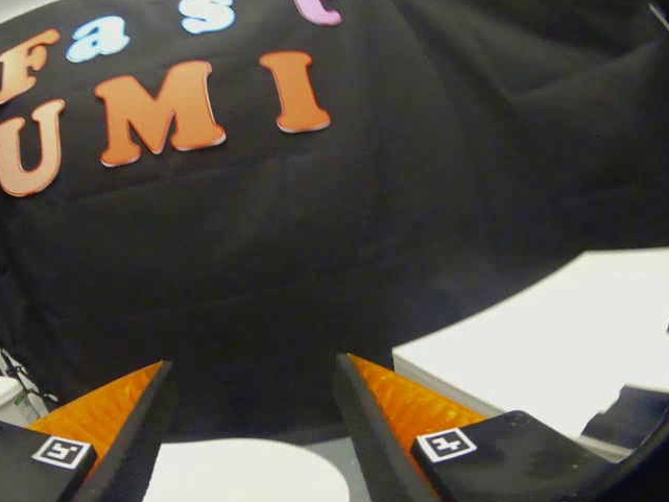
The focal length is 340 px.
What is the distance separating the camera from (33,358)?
875mm

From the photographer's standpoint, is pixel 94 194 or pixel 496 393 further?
pixel 94 194

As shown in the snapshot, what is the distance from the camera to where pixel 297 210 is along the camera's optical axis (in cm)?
93.7

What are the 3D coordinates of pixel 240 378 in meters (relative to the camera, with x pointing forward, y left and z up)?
(0.981, 0.276, -0.477)

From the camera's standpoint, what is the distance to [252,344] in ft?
3.176

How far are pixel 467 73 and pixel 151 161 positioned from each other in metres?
1.059

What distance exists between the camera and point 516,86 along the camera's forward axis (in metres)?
0.782

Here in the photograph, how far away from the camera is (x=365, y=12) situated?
933 mm

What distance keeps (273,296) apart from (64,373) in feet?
3.050

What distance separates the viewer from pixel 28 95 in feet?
2.223

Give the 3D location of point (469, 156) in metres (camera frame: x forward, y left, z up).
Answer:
(1.041, -0.477, 0.348)

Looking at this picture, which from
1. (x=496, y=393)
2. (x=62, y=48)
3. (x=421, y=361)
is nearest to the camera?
(x=496, y=393)

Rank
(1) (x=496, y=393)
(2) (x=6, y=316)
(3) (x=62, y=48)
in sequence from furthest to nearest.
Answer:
(2) (x=6, y=316), (3) (x=62, y=48), (1) (x=496, y=393)

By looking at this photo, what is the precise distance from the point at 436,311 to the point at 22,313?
1.523m

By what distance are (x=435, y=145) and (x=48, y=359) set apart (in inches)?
66.03

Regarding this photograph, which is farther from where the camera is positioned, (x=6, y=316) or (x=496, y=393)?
(x=6, y=316)

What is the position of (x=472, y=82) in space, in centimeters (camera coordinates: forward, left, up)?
(90.1, -49.1, 59.3)

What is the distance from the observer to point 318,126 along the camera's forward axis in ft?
3.032

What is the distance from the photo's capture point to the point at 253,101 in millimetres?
874

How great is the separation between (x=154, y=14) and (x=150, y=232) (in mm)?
901

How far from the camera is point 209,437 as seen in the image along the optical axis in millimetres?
1016

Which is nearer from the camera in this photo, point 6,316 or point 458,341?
point 458,341

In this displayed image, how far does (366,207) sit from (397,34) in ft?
2.460
